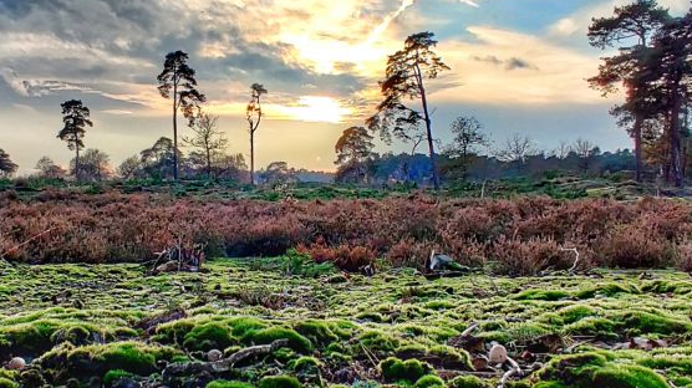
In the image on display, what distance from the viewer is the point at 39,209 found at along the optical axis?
14.3 m

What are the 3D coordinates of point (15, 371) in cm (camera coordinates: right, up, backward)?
(-182, -98, -292)

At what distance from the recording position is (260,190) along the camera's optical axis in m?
27.5

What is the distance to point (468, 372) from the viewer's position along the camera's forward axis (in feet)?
11.8

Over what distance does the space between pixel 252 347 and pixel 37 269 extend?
5.05m

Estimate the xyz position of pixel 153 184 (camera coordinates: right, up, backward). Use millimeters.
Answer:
(-10236, 465, -29129)

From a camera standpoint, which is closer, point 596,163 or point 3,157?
point 3,157

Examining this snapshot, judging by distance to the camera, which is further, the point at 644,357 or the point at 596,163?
the point at 596,163

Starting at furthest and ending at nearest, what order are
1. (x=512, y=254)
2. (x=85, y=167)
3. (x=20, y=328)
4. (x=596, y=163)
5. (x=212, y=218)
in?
1. (x=596, y=163)
2. (x=85, y=167)
3. (x=212, y=218)
4. (x=512, y=254)
5. (x=20, y=328)

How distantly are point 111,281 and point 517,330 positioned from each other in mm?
4357

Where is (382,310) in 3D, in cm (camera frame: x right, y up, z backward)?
(24, -102, -532)

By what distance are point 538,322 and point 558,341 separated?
45 cm

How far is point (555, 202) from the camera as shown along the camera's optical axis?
13.9 metres

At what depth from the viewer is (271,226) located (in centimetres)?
1084

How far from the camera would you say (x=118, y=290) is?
5.79 meters

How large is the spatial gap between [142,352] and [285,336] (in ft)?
3.09

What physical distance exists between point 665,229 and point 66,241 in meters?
9.47

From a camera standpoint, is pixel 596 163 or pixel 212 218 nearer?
pixel 212 218

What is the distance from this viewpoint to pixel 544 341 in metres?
4.13

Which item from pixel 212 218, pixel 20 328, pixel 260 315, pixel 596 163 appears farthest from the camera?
pixel 596 163

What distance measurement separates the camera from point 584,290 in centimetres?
620

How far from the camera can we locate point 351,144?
180ft

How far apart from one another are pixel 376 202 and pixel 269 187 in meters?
16.5
